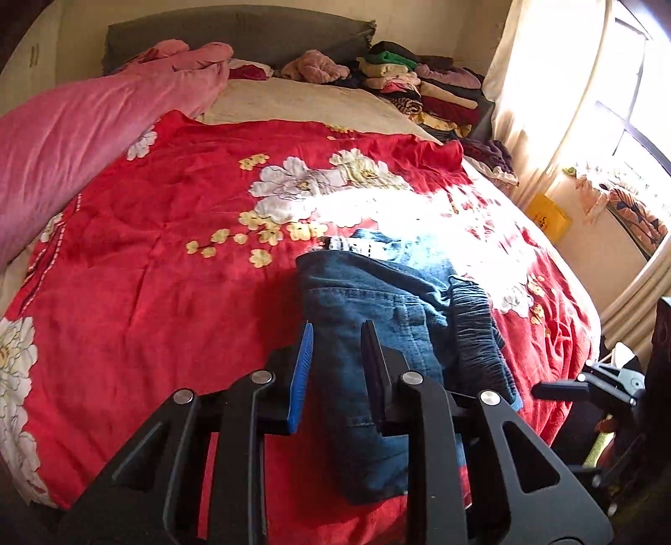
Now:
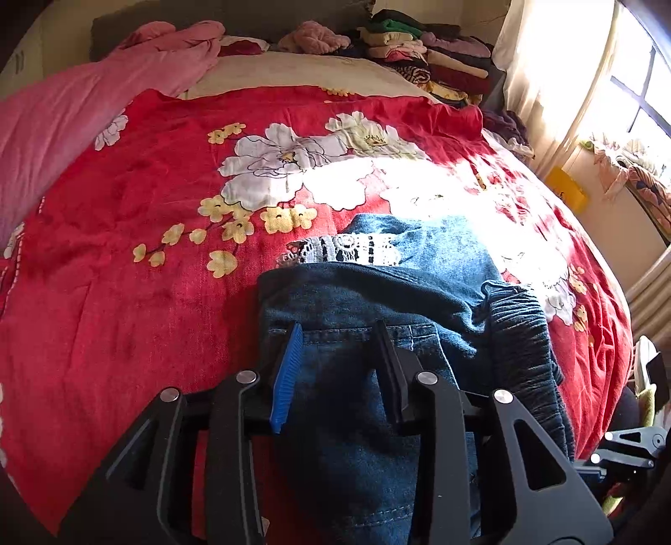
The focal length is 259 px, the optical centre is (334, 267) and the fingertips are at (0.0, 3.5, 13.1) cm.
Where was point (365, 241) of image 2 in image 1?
[366, 243]
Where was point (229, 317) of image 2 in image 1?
[270, 293]
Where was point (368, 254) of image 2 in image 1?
[368, 252]
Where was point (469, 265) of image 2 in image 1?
[434, 267]
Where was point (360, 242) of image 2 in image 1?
[362, 244]
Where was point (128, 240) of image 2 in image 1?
[181, 237]
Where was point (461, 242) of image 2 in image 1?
[430, 252]
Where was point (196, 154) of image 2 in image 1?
[231, 177]
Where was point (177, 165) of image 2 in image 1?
[217, 184]
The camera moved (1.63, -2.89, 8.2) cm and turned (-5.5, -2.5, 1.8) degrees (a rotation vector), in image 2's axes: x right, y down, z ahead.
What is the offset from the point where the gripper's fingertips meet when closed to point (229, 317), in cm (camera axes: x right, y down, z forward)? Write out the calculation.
In image 1: (270, 293)
Lens distortion: too large to triangulate
Depth by eye ≈ 14.7 cm
Right of the camera ≈ -6.4 cm
Down from the camera ≈ 3.0 cm
From the fingertips = (right, down, depth) - fingertips = (-6.4, 3.0, 14.7) - (0.0, 3.5, 13.1) = (-6.4, -0.5, 1.6) cm
Would the fingertips close on that exact spot? no
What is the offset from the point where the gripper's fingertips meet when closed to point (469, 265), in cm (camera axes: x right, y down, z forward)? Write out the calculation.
In image 1: (434, 267)
Lens distortion: large, but it has little effect on this depth
Corrected for the turn = (434, 267) rotated by (5.5, 2.5, -1.8) degrees = (447, 238)
Disparity in y = 238 - 265 = -27 px
Pixels from centre = 238 - 267 = -29 px
Depth = (focal length * move down - pixels from centre * move ahead) / disparity = (259 * (-2.89) - (-29) * 8.2) / (-27) = (-748.51 - (-237.8)) / (-27) = -510.71 / (-27) = 18.9 cm
Right of the camera ≈ 10.8 cm
Down from the camera ≈ -0.2 cm
From the fingertips = (right, down, depth) - fingertips = (10.8, -0.2, 18.9) - (0.0, 3.5, 13.1) = (10.8, -3.7, 5.8) cm
Would the fingertips close on that exact spot? no
